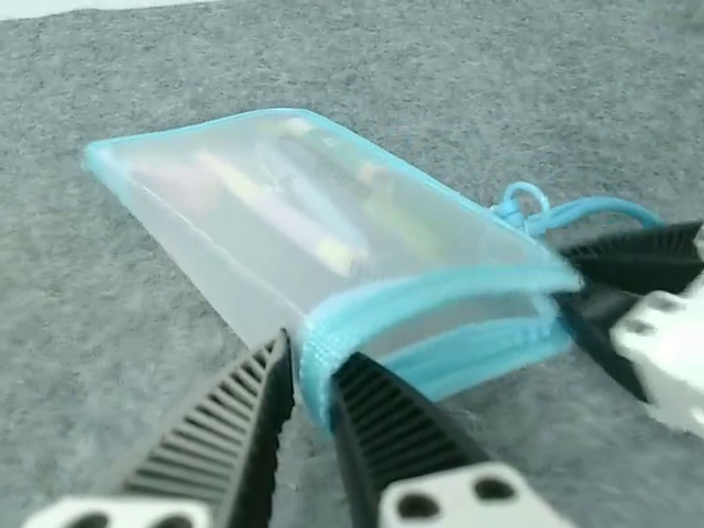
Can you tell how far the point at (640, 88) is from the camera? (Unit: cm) 28.1
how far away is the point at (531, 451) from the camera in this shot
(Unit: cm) 19.0
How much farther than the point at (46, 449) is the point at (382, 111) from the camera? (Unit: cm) 8.8
